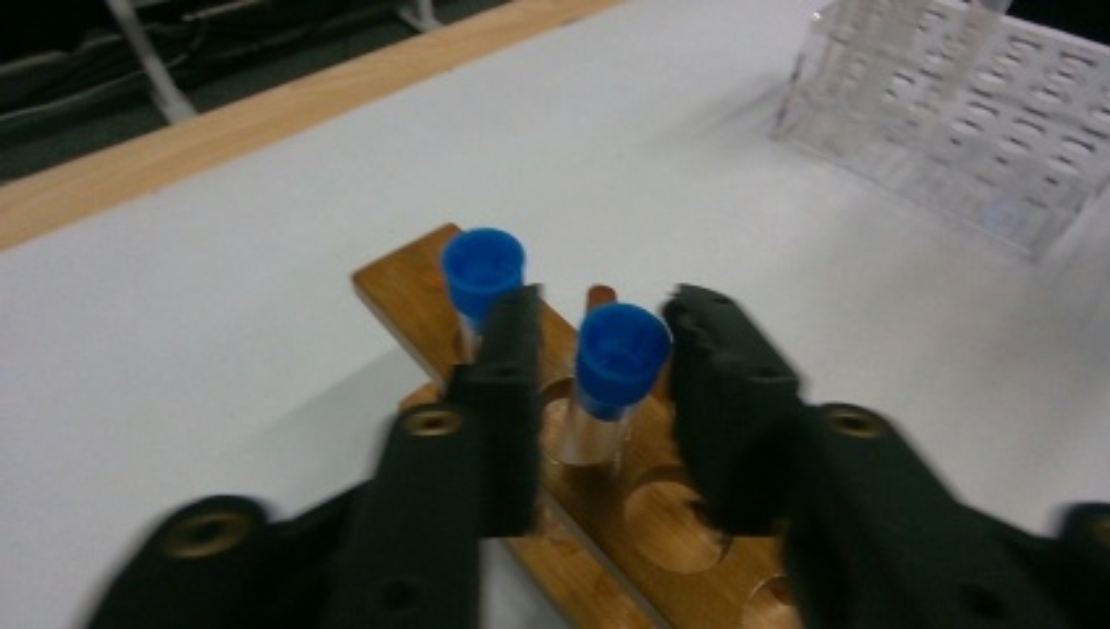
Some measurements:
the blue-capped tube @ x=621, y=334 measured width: 0.4 inches
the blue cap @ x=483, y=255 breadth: 0.6 inches
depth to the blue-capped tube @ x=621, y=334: 3.6 inches
